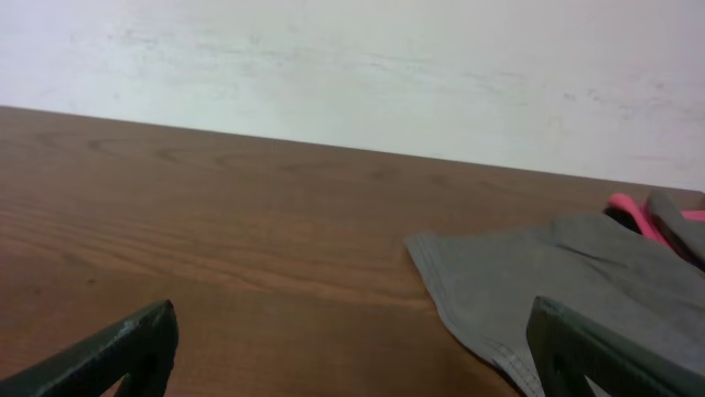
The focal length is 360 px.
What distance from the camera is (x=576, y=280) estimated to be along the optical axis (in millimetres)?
364

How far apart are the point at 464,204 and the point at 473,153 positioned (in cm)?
14.4

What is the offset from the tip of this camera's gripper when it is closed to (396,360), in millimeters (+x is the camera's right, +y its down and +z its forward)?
(37, 92, 182)

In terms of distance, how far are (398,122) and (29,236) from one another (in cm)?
48.9

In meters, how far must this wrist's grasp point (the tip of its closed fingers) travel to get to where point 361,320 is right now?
0.223

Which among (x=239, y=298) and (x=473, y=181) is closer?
(x=239, y=298)

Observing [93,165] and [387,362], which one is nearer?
[387,362]

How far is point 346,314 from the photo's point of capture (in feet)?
1.016

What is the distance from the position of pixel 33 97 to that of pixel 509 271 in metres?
0.815

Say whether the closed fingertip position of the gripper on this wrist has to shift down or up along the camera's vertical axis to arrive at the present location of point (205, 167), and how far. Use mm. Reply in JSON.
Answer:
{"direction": "up", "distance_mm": 78}

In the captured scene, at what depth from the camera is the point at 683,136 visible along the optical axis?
55.3 centimetres

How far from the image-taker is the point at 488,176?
57.2 centimetres

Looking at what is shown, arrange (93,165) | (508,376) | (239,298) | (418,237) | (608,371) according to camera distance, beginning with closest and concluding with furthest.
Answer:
1. (608,371)
2. (508,376)
3. (239,298)
4. (418,237)
5. (93,165)

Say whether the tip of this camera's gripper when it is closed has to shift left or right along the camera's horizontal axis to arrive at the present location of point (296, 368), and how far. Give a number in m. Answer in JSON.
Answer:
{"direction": "left", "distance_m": 0.038}

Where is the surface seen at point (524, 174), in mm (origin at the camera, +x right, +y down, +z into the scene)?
(293, -37, 593)

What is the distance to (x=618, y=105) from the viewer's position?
21.25 inches

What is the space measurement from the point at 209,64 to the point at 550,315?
602 mm

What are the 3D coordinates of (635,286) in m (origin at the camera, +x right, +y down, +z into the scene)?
(0.286, 0.089, 0.354)

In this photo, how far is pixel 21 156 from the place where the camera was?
493 mm

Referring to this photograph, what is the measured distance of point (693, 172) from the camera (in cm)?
57.7

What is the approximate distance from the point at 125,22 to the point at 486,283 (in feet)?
2.077

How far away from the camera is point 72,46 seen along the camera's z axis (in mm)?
577

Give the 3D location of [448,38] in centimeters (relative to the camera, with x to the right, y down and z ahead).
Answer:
(14.5, -23.1, 51.7)

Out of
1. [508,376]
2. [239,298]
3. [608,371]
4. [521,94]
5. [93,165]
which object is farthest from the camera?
[521,94]

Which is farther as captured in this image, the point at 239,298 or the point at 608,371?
the point at 239,298

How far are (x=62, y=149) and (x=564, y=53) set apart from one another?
746 millimetres

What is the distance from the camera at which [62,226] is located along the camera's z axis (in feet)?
1.222
